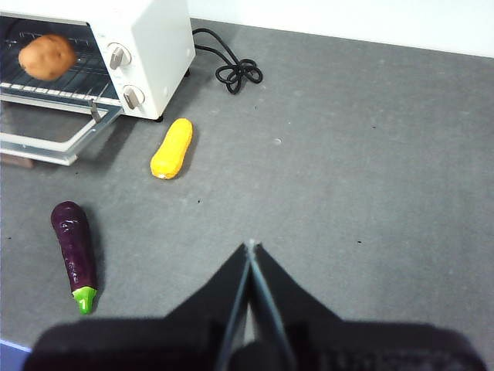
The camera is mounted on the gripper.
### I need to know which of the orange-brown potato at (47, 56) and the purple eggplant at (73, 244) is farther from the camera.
The orange-brown potato

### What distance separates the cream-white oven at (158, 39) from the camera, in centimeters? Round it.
~56cm

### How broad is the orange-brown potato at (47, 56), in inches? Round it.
~3in

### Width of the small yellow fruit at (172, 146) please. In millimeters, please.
~44mm

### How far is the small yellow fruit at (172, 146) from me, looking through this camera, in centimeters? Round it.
~56cm

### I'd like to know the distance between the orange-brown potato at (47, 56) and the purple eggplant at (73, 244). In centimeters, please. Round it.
~30cm

